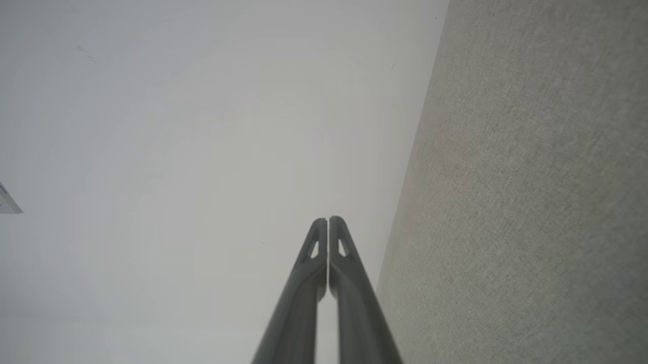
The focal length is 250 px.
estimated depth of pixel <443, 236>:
11 in
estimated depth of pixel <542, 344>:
6 in
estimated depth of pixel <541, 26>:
6 in
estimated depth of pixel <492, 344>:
8 in
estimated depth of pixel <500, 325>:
7 in
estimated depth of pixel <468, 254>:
9 in
